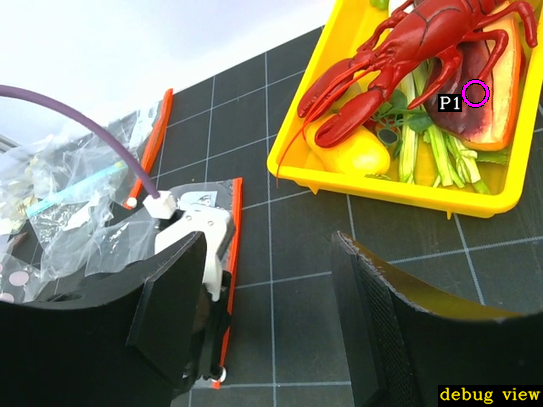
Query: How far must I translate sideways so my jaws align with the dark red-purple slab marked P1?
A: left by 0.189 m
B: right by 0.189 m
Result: B
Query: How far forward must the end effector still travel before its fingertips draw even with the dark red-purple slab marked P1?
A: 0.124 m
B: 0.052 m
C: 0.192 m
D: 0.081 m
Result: C
